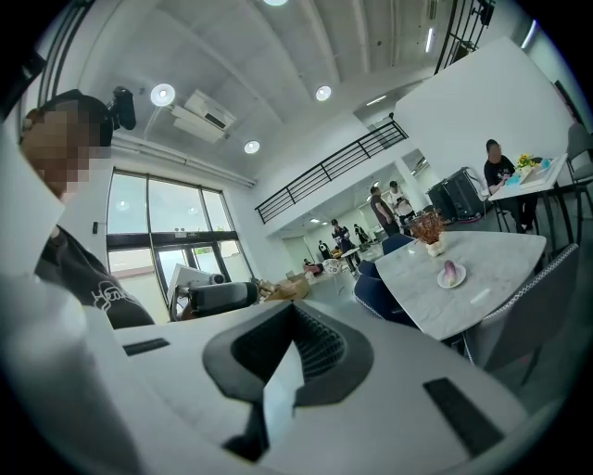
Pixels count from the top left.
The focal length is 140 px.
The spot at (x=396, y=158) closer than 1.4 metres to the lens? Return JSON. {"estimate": false}
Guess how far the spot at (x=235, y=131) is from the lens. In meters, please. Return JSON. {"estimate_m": 4.2}
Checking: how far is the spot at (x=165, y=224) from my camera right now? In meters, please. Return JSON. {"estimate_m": 2.7}
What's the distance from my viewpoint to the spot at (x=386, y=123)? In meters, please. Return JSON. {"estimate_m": 3.6}
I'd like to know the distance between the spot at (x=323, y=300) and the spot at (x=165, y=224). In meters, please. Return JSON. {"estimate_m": 4.2}
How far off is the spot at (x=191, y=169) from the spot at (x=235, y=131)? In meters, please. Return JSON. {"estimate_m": 2.2}
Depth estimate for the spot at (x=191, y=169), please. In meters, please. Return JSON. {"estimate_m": 3.4}
